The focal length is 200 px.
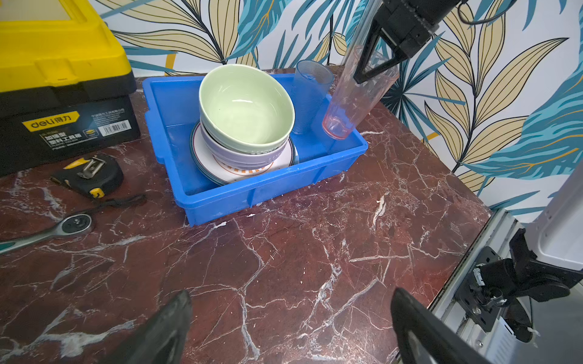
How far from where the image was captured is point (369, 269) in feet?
1.255

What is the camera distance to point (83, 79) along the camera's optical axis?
0.860ft

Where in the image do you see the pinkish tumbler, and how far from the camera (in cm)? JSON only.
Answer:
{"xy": [353, 104], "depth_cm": 34.8}

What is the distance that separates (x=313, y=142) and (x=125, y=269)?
1.395ft

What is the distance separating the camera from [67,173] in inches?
11.53

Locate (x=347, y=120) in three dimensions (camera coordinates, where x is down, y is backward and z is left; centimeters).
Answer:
(-10.4, -37.3, -10.2)

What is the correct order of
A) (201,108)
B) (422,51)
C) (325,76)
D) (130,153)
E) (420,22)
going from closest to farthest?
(420,22) → (201,108) → (130,153) → (325,76) → (422,51)

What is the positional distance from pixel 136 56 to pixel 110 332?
516 millimetres

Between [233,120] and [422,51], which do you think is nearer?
[233,120]

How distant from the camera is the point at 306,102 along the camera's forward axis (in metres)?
0.456

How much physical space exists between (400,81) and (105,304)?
938 mm

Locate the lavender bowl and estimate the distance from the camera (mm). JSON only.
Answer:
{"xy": [249, 158], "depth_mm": 323}

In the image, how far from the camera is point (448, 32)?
0.602 metres

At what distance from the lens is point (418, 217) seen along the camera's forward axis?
496 millimetres

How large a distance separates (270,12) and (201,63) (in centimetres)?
23.5

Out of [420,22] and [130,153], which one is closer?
[420,22]

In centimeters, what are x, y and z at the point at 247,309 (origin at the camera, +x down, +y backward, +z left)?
(17.3, -29.5, 6.4)

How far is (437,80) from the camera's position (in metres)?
0.657

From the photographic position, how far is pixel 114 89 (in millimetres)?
291
